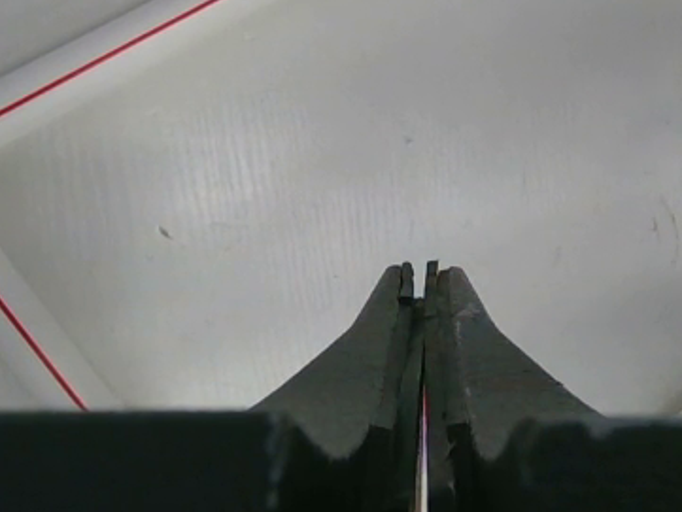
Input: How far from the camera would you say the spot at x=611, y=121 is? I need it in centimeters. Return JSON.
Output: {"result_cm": 44}
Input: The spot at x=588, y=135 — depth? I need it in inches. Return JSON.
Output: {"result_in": 17}
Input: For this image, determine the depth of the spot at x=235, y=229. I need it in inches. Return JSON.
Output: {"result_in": 15}
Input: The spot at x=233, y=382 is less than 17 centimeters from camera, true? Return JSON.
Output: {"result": false}
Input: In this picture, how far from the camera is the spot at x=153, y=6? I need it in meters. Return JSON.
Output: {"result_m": 0.34}
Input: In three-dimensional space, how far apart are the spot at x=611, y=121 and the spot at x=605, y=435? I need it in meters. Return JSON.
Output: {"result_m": 0.44}
